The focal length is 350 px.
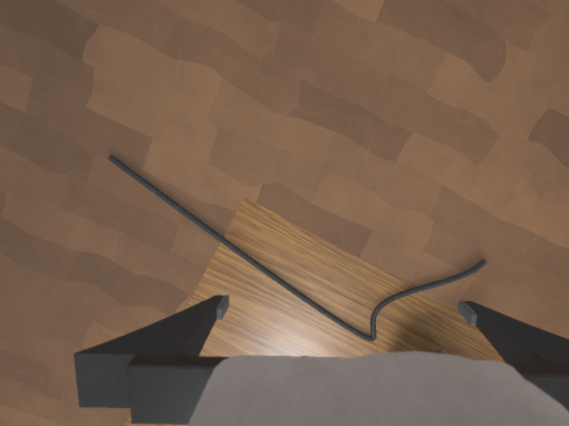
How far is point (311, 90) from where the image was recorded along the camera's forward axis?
0.960ft

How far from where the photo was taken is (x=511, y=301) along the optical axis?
0.314m

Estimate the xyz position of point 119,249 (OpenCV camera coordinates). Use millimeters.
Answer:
(-148, 33, 330)

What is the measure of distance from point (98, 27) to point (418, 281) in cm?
34.5

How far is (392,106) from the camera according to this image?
0.951 ft

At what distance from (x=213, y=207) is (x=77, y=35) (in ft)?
0.564

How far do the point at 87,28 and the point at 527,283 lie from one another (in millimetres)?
438

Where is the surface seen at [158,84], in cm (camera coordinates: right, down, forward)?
(-10.2, -10.5, 30.0)

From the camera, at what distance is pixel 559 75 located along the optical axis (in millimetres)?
276

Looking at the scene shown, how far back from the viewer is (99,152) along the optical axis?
31.5 centimetres

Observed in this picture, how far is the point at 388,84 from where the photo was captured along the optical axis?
287 millimetres

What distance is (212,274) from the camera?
1.078ft

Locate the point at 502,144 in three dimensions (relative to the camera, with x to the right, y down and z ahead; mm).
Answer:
(187, -59, 289)

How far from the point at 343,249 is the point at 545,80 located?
21.9 cm

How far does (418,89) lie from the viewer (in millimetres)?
286

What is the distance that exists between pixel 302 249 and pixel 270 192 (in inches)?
2.33

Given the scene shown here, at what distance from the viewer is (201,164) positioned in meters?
0.310

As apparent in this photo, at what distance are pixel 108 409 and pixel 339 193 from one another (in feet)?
1.037
